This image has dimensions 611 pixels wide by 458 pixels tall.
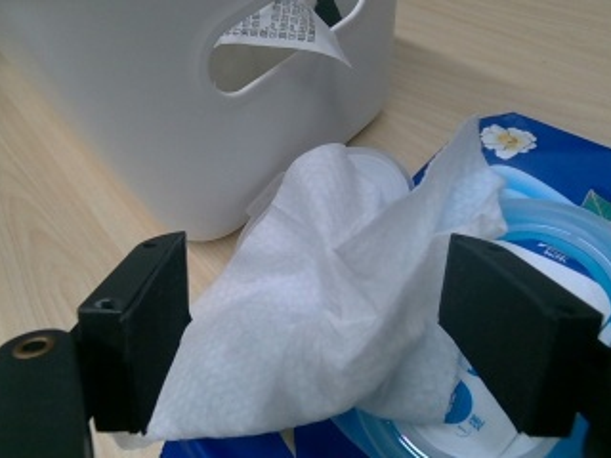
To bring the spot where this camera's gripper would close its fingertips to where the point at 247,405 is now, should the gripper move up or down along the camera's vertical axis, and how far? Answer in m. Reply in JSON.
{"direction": "down", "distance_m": 0.048}

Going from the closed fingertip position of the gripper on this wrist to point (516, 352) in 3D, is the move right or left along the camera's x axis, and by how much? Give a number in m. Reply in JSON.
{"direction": "right", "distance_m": 0.037}

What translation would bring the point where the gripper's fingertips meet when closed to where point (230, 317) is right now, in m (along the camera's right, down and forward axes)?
(-0.025, 0.023, 0.022)

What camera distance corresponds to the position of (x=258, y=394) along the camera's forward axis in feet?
0.42

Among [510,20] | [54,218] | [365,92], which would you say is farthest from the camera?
[510,20]

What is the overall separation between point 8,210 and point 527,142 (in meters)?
0.31

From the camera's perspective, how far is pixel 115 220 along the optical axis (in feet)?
0.82

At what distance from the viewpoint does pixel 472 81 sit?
0.27 metres

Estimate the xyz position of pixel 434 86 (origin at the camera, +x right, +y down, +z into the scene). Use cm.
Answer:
(8.3, -9.3, 27.7)

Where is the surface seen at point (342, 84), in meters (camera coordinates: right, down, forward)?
(0.019, -0.074, 0.216)

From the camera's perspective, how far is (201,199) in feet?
0.66

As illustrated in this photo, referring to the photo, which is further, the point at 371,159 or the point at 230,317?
the point at 371,159

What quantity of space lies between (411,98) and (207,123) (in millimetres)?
156

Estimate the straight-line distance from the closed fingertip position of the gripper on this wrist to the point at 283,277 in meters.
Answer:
0.04

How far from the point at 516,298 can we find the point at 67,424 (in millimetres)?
73

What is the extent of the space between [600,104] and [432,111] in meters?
0.09

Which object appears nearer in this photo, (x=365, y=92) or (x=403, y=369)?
(x=403, y=369)

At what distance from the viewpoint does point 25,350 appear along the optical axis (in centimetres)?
6.1

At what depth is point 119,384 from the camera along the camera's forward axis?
2.58 inches

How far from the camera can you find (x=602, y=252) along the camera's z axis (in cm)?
14.1

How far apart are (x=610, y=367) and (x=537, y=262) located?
8.2cm

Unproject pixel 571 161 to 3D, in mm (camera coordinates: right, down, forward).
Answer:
(99, -25, 162)

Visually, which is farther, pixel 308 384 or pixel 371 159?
pixel 371 159

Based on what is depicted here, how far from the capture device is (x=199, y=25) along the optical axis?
0.14 meters

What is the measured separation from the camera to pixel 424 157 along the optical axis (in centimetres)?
24.4

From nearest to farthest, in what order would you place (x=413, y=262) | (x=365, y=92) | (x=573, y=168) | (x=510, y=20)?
(x=413, y=262)
(x=573, y=168)
(x=365, y=92)
(x=510, y=20)

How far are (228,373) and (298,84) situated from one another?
0.13 metres
